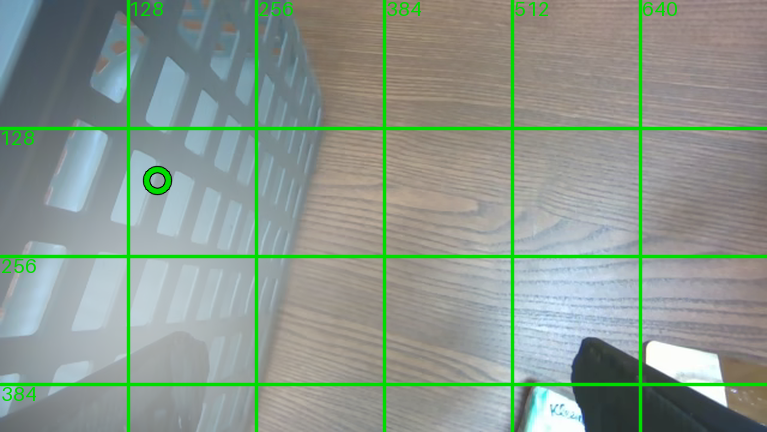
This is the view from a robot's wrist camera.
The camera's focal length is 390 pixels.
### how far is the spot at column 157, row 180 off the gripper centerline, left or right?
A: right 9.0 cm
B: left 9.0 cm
B

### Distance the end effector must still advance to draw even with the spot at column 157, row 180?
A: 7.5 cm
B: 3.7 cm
A

